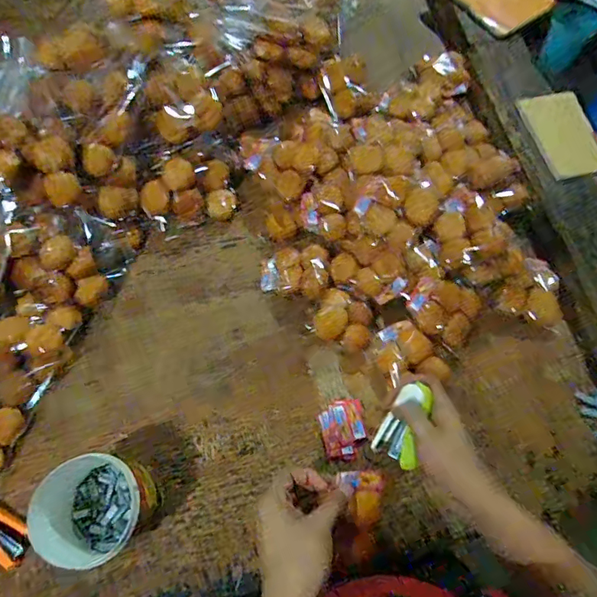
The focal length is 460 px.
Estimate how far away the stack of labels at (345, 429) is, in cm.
63.6
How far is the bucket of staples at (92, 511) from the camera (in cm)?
53.4
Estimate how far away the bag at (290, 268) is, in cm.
70.5
